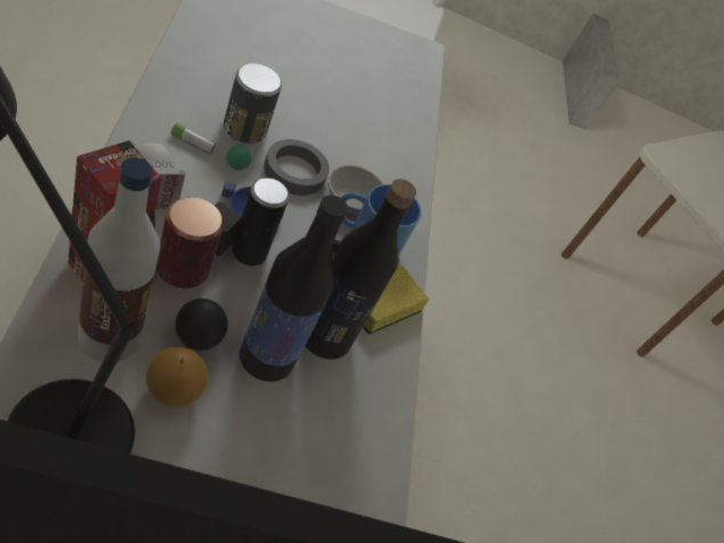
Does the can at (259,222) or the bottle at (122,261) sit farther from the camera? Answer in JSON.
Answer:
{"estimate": "can"}
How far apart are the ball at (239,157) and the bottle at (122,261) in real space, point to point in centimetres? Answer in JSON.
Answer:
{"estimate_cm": 42.9}
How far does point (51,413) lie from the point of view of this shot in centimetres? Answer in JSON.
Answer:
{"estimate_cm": 88.5}
